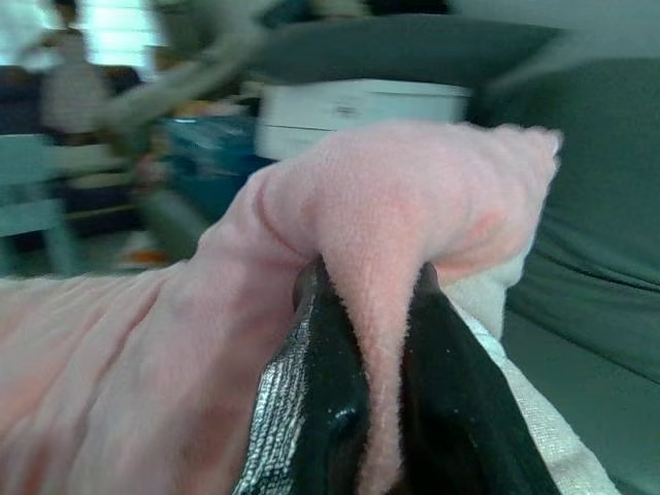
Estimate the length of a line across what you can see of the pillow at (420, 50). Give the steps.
Real span ≈ 61.7 cm
Edges: (262, 47), (534, 53)
Span in the image = sqrt((534 - 262)^2 + (53 - 47)^2) = 272 px
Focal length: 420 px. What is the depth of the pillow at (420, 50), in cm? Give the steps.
Distance = focal length * real span / span in the image = 420 * 61.7 / 272 = 95.3 cm
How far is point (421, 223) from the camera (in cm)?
7.6
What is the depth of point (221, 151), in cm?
109.7
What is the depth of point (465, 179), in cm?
9.6
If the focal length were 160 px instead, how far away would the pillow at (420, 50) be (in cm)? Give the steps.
Distance = focal length * real span / span in the image = 160 * 61.7 / 272 = 36.3 cm
